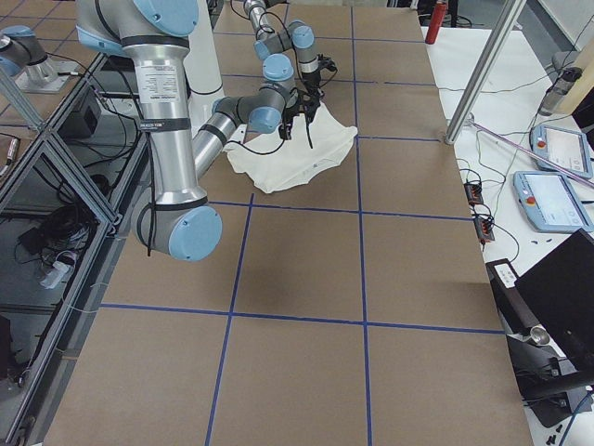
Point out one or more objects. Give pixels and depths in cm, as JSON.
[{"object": "cream cat print t-shirt", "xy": [269, 163], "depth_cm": 134.7}, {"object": "white hook reacher stick", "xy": [471, 120], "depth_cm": 166.7}, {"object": "red cylinder bottle", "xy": [432, 32], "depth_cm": 205.6}, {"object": "aluminium side frame", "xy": [65, 176], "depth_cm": 173.5}, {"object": "aluminium frame post", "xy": [510, 15], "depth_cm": 102.1}]
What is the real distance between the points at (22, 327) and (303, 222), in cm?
157.3
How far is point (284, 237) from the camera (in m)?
1.169
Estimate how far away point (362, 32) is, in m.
1.956
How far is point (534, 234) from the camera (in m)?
1.300
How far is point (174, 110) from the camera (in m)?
0.629
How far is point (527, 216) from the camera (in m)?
1.327
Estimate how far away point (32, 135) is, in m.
1.499
